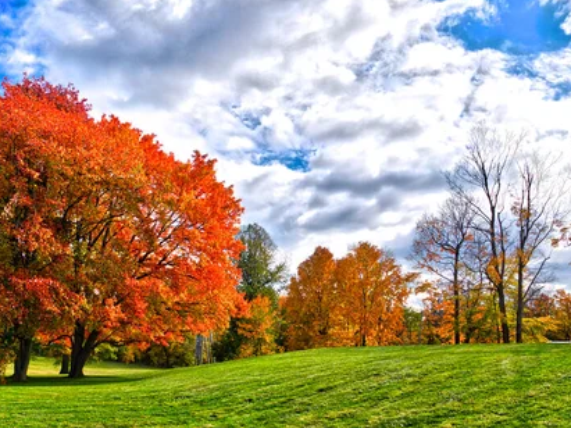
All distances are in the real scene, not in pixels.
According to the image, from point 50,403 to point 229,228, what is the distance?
1237 cm

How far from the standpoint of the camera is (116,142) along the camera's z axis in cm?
2016

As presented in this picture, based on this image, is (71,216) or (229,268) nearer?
(71,216)

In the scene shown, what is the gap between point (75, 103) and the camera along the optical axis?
24.7 metres

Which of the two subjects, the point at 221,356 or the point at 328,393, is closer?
the point at 328,393

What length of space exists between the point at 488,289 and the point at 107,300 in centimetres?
2375

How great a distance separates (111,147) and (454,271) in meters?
24.6

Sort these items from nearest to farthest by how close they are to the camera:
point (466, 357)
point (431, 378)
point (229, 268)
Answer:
point (431, 378) < point (466, 357) < point (229, 268)

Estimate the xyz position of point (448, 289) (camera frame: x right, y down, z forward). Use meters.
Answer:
(10.74, 5.04, 34.43)

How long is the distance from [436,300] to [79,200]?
80.9ft

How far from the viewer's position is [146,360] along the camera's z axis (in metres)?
56.8

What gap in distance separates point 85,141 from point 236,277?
9485mm

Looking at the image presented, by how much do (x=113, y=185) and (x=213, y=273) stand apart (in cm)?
581

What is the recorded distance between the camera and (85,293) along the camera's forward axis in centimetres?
1946

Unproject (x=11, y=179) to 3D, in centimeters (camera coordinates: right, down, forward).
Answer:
(-994, -123, 1796)

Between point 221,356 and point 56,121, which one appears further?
point 221,356

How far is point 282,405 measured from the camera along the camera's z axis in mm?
10623

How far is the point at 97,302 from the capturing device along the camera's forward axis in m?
19.2

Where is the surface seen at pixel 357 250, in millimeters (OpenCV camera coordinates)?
(5732, 2956, 41116)

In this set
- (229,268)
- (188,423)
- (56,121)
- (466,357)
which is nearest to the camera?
(188,423)

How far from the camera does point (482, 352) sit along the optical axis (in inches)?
613

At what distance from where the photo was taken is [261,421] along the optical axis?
9.36 m

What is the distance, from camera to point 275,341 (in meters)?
50.4
